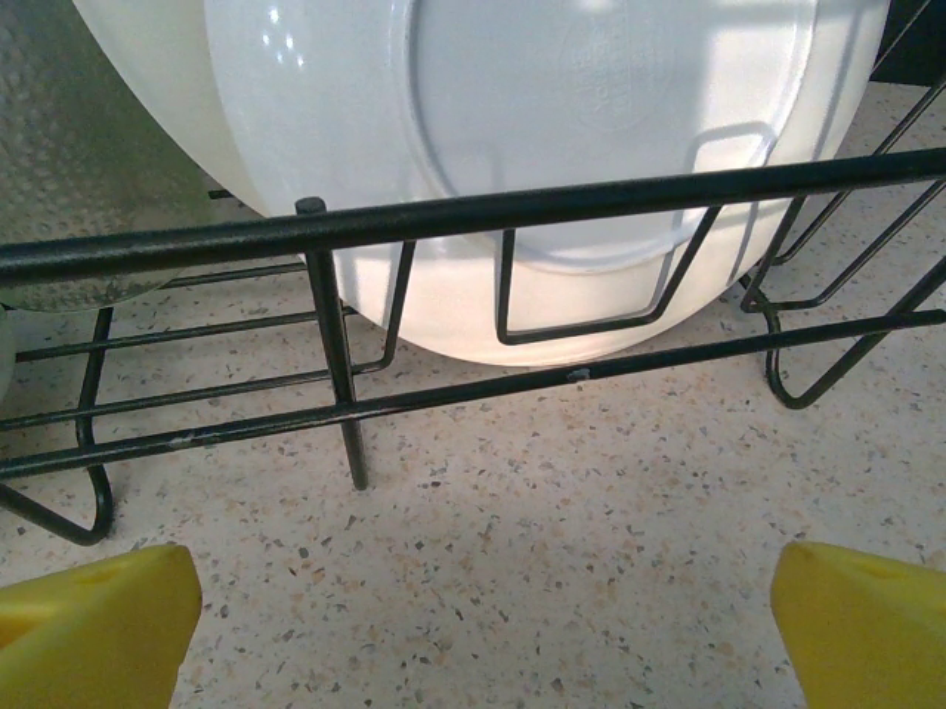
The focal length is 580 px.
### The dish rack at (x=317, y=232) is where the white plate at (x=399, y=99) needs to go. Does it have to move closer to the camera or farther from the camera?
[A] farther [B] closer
[B]

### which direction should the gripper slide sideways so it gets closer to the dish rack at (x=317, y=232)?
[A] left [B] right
[A]

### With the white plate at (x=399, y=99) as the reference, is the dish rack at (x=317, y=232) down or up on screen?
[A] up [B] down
[B]

